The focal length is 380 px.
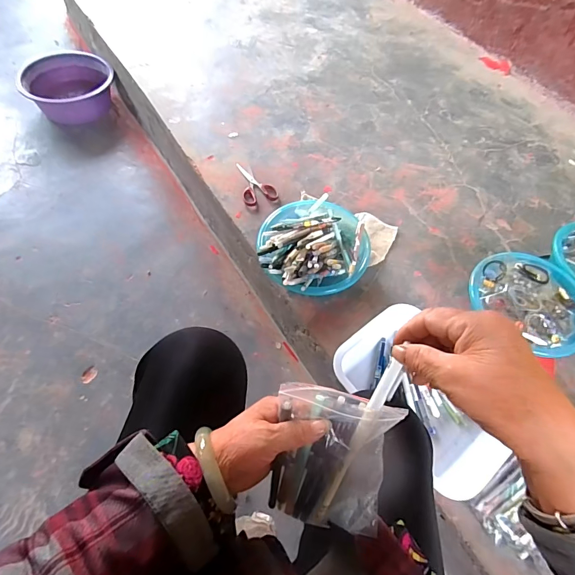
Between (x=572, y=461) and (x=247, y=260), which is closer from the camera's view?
(x=572, y=461)

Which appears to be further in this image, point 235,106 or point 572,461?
point 235,106

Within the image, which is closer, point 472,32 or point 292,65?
point 292,65

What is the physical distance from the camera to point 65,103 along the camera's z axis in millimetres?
1252

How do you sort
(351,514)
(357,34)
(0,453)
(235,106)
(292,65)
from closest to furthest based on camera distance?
(351,514) < (0,453) < (235,106) < (292,65) < (357,34)

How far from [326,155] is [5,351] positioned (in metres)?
0.906

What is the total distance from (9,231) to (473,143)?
1311mm

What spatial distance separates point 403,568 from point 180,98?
3.835ft

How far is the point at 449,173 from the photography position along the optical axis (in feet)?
3.368

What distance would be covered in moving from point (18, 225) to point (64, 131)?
0.403 meters

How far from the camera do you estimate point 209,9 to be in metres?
1.411

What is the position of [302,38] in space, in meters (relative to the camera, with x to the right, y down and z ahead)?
(0.054, -0.887, 1.349)

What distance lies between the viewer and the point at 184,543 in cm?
30.0

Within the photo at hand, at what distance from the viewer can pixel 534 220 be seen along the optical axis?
95.4 cm

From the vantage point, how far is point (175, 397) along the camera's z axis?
0.392m

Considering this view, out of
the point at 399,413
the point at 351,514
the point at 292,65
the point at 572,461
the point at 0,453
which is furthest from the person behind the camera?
the point at 292,65

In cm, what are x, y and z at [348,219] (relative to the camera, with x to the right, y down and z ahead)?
(13.4, -14.9, 83.1)

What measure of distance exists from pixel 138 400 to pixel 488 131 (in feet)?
3.991

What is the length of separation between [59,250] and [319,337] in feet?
2.396

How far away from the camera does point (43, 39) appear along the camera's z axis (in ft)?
4.853

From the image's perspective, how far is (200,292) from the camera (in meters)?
0.972

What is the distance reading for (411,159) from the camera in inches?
41.30

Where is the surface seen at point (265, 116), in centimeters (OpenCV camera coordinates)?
(-6.3, -48.9, 108.4)
